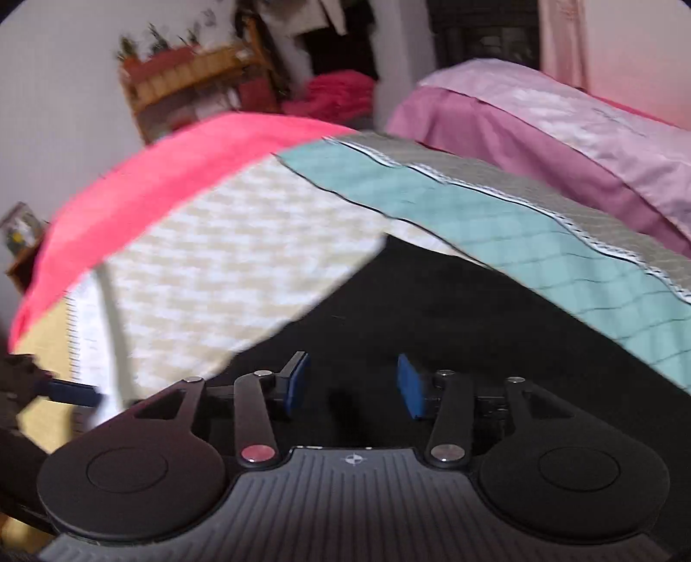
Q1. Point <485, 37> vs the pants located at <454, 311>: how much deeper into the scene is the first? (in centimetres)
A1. 101.8 cm

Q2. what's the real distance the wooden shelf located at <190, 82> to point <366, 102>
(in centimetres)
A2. 104.2 cm

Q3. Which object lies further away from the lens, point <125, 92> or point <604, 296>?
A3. Point <125, 92>

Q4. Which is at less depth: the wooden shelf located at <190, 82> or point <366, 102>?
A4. The wooden shelf located at <190, 82>

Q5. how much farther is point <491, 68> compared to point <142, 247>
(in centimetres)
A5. 43.5 cm

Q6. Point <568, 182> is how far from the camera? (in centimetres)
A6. 57.0 cm

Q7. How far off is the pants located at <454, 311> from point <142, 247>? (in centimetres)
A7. 37.4 cm

